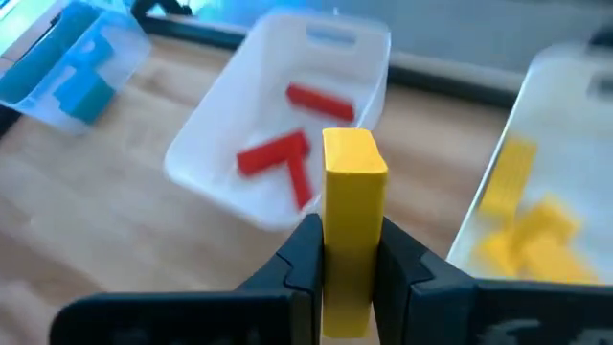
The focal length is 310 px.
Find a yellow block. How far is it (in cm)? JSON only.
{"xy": [356, 167], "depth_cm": 7.5}
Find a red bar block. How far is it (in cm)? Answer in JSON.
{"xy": [307, 97], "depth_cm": 33.6}
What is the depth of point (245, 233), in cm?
30.8
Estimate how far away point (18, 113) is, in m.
0.486
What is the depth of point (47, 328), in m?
0.315
